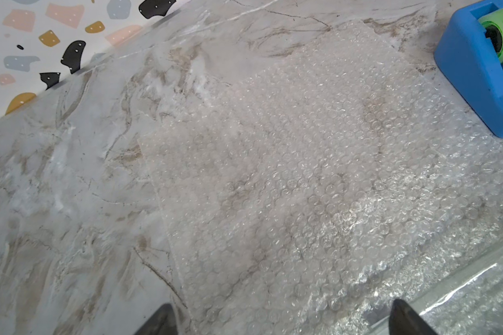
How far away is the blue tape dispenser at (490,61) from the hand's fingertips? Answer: 0.272 m
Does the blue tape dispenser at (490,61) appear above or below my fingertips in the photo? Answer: above
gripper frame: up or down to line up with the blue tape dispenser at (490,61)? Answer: up
